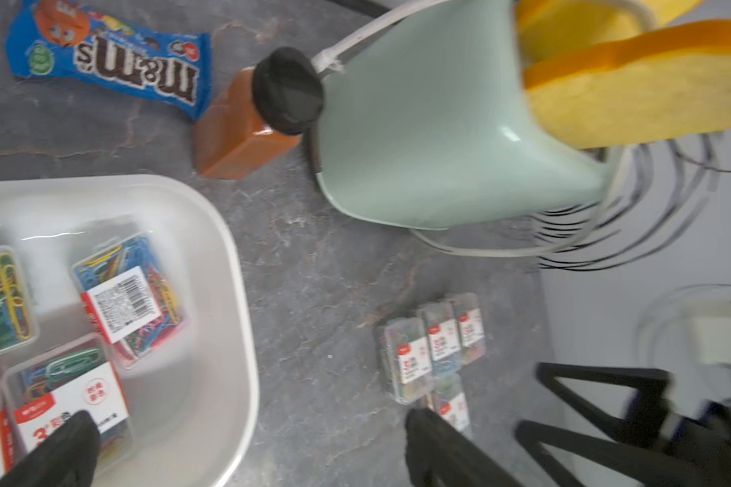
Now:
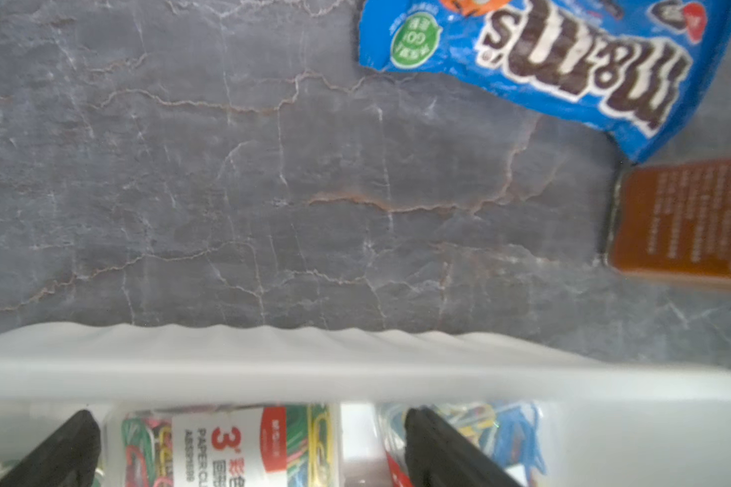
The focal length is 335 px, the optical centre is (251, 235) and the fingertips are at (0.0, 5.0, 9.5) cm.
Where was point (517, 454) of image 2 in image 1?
[139, 262]
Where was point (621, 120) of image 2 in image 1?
[171, 97]
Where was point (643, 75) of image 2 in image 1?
[169, 75]
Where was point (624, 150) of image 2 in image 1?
[187, 114]
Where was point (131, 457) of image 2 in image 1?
out of view
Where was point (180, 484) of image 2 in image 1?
out of view
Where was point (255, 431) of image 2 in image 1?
out of view
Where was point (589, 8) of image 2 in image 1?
[138, 44]
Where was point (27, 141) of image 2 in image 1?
out of view
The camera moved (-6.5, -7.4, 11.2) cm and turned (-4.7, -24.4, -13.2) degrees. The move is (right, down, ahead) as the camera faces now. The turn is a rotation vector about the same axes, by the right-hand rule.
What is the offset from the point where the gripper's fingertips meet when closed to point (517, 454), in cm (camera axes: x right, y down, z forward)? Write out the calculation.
In image 1: (139, 262)
Lens distortion: small
With the camera's turn undone = (139, 262) rotated by (4.7, 24.4, 13.2) degrees = (285, 225)
Parallax in x = 285 - 517 = -232 px
Pixels from centre = 285 - 251 = 34 px
Depth = (focal length × move right - pixels from centre × move ahead) / parallax = (335 × (-6.5) - 34 × 11.2) / (-232) = (-2177.5 - 380.8) / (-232) = -2558.3 / (-232) = 11.0 cm
Right of the camera ≈ 8.8 cm
Down from the camera ≈ 6.8 cm
Offset = (right, down, depth) - fingertips = (8.8, 6.8, 11.0) - (0.0, 5.0, 9.5) = (8.8, 1.8, 1.5) cm
Between the fingers? no
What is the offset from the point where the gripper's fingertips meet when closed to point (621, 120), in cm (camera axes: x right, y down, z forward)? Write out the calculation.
In image 1: (171, 97)
Lens distortion: small
With the camera's turn undone = (171, 97) rotated by (4.7, 24.4, 13.2) degrees = (353, 63)
Parallax in x = 353 - 621 = -268 px
Pixels from centre = 353 - 251 = 102 px
Depth = (focal length × move right - pixels from centre × move ahead) / parallax = (335 × (-6.5) - 102 × 11.2) / (-268) = (-2177.5 - 1142.4) / (-268) = -3319.9 / (-268) = 12.4 cm
Right of the camera ≈ 13.8 cm
Down from the camera ≈ -4.0 cm
Offset = (right, down, depth) - fingertips = (13.8, -4.0, 12.4) - (0.0, 5.0, 9.5) = (13.8, -9.0, 2.9) cm
Between the fingers? no
